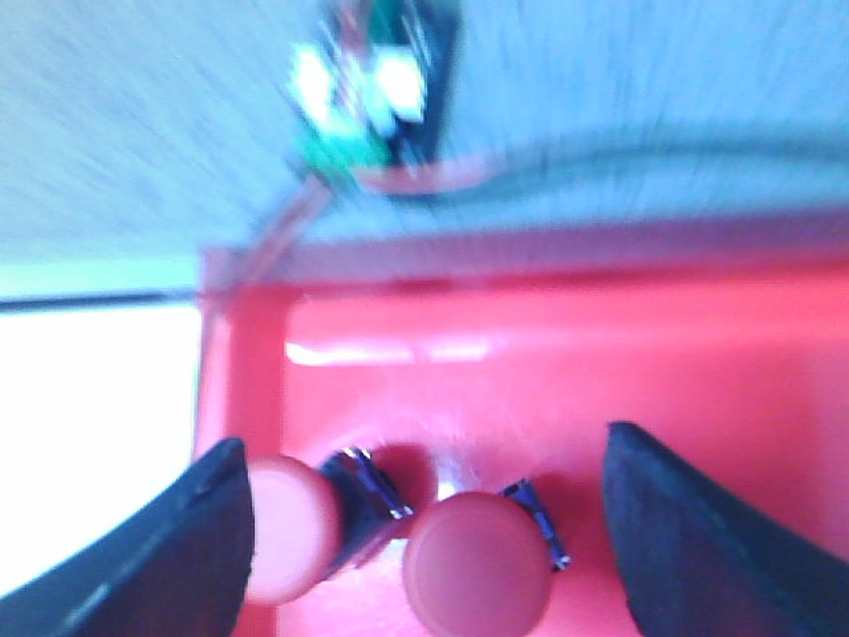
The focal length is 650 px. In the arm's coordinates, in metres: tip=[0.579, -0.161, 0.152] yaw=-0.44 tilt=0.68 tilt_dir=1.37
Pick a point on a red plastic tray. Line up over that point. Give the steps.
Red plastic tray: pixel (502, 378)
Going straight down, the gripper lands at: (478, 490)
Error right in the picture ≈ 0.002 m
Error up in the picture ≈ 0.042 m
Picture right, in the arm's axes = (cos(yaw), sin(yaw)) = (cos(-0.44), sin(-0.44)) = (0.905, -0.426)
Picture up, in the arm's axes = (-sin(yaw), cos(yaw)) = (0.426, 0.905)
Move = error right × picture right + error up × picture up = 0.002 × (0.905, -0.426) + 0.042 × (0.426, 0.905) = (0.020, 0.037) m
New position = tip + move = (0.579, -0.161) + (0.020, 0.037) = (0.599, -0.124) m
Distance to move = √(0.020² + 0.037²) = 0.042 m
Lined up before the move (within 0.02 m)? 0.042 ≥ 0.02, so no
